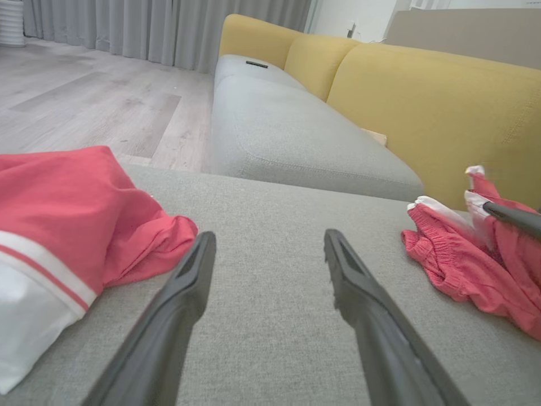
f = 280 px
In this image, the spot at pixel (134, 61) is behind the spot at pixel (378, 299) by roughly 296cm.
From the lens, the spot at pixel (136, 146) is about 126cm away.
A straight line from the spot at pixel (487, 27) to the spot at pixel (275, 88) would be 85cm long.
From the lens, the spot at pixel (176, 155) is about 128cm away.
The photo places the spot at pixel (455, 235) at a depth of 30cm.
